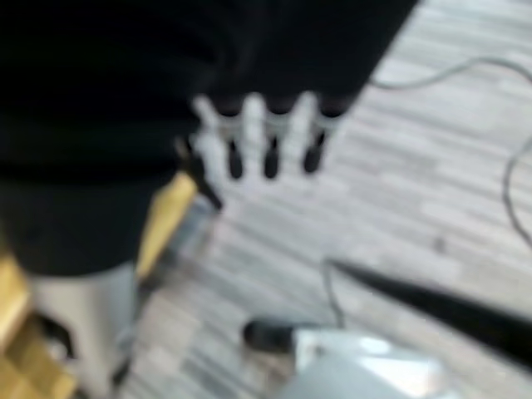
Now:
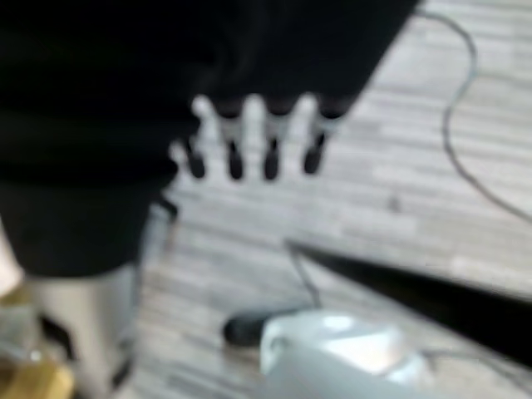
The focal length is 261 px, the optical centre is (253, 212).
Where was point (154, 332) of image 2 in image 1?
[179, 315]
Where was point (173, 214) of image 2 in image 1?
[217, 209]
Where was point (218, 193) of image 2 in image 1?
[262, 198]
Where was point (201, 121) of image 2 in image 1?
on the gripper
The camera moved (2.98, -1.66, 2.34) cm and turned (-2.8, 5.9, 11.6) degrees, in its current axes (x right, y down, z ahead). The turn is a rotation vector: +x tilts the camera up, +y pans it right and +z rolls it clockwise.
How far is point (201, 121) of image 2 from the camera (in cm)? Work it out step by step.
Same point in image 1: it moves with the camera, so can't triangulate
Estimated depth: about 7.2 cm
